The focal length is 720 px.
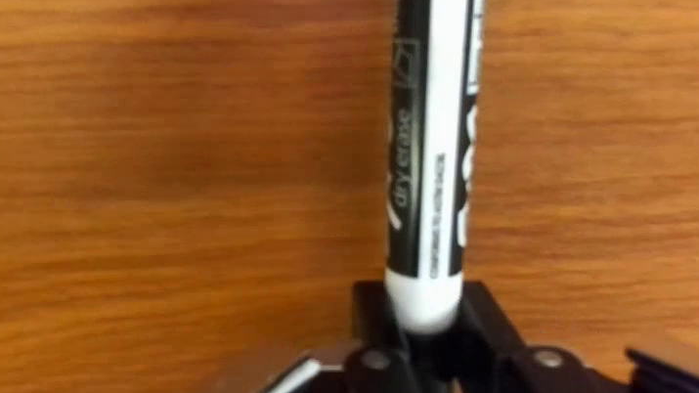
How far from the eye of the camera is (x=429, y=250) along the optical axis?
0.486 feet

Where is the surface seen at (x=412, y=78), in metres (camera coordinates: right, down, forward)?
(0.012, -0.022, 0.138)

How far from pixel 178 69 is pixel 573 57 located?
0.316ft

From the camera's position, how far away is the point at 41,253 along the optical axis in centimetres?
18.8

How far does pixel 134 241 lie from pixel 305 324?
5.3cm

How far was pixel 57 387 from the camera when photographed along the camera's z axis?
203 mm

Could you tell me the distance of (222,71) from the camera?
176mm

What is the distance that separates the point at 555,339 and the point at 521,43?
0.086 meters

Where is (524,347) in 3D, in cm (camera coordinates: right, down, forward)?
(3.2, 2.8, 13.4)

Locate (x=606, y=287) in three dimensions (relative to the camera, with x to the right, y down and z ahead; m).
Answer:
(0.072, 0.026, 0.205)

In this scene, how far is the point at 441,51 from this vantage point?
0.134 metres

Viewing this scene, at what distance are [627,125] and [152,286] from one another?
0.132 metres

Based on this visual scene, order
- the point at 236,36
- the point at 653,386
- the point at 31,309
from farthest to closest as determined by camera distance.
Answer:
the point at 31,309, the point at 236,36, the point at 653,386

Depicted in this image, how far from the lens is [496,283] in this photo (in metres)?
0.202

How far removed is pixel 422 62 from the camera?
0.136 m

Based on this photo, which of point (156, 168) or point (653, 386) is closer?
point (653, 386)

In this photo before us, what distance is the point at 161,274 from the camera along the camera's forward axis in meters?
0.193

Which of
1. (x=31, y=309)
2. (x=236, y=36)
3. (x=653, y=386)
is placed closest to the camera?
(x=653, y=386)

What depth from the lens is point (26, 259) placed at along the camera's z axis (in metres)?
0.189

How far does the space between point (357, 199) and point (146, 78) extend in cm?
6.1

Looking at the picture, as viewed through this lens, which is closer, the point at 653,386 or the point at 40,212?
the point at 653,386

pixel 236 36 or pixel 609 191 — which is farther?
pixel 609 191
